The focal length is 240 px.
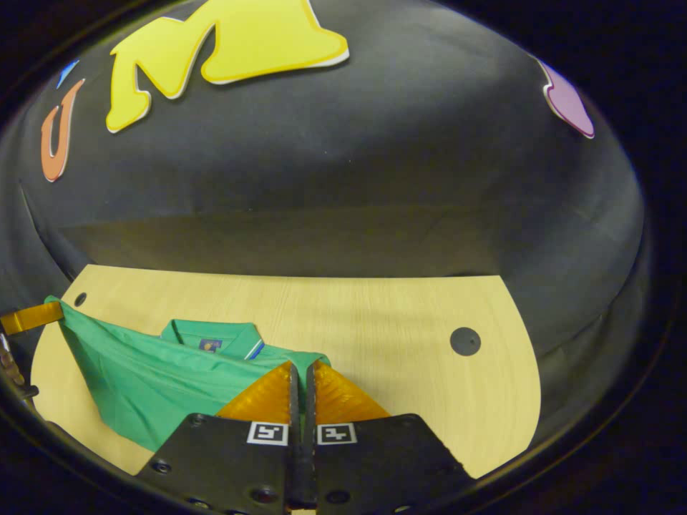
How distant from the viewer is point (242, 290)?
0.368 metres

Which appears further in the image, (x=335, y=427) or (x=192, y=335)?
(x=192, y=335)

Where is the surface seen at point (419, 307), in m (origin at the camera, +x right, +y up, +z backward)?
(0.125, -0.089, -0.349)

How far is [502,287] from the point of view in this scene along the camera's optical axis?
379 millimetres

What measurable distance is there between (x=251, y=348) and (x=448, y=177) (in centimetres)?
34.2

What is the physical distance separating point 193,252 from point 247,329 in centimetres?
17.8

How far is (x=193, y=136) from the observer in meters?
0.177

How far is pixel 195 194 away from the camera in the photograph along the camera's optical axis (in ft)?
0.760

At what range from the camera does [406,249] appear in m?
0.328

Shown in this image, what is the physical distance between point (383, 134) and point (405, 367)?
306mm

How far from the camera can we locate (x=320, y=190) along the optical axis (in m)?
0.237

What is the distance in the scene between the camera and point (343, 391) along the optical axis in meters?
0.097

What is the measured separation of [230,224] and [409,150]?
24.0 cm

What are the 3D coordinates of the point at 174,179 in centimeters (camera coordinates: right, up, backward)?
(-20.2, 11.4, -21.1)

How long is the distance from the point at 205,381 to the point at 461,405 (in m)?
0.325

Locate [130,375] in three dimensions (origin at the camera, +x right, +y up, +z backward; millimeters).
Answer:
(-292, -195, -174)

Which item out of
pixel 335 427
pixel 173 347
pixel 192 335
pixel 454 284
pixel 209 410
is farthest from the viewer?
pixel 454 284

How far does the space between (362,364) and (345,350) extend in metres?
0.032

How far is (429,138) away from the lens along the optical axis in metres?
0.181

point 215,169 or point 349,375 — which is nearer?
point 215,169

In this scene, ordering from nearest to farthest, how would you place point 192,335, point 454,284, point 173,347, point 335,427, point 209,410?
point 335,427
point 209,410
point 173,347
point 192,335
point 454,284

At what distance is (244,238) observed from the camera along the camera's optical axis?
0.303 metres

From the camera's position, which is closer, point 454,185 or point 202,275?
point 454,185
